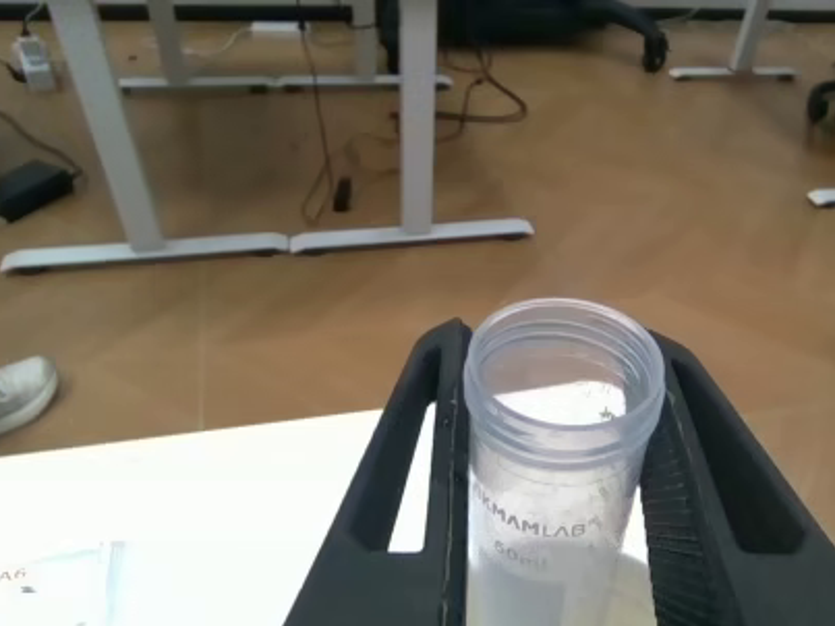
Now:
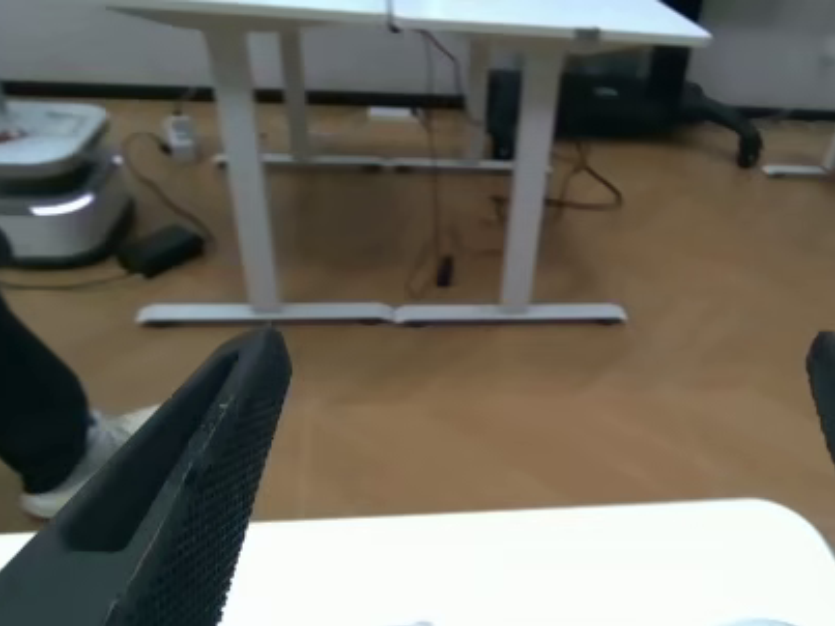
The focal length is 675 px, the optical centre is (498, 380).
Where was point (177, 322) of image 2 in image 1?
[47, 267]
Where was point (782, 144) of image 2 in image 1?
[688, 45]
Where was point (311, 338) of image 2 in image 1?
[202, 274]
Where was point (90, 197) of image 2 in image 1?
out of view
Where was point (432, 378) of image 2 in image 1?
[333, 307]
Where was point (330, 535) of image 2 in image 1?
[97, 460]
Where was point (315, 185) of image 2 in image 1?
[196, 110]
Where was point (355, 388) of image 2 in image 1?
[251, 324]
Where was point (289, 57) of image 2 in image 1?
out of view
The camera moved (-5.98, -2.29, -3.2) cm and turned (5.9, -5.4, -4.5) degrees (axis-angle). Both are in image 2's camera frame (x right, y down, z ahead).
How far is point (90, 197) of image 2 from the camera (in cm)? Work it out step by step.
Match in image 1: out of view, so can't triangulate
Depth ≈ 170.0 cm
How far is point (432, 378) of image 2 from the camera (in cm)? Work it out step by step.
Match in image 1: (333, 307)
Lens distortion: small
Without the rotation = (333, 307) rotated by (-5.9, 5.4, 4.5) degrees = (403, 368)
Parallax in x = 403 − 432 = -29 px
Pixels from centre = 403 − 498 = -95 px
Depth = (focal length × move right − pixels from centre × move ahead) / parallax = (675 × (-5.98) − (-95) × (-3.2)) / (-29) = (-4036.5 − 304) / (-29) = -4340.5 / (-29) = 149.7 cm
